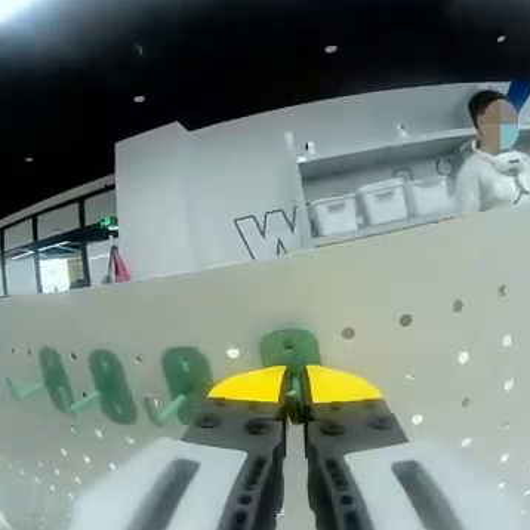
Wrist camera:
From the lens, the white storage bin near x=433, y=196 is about 78.3 inches away.
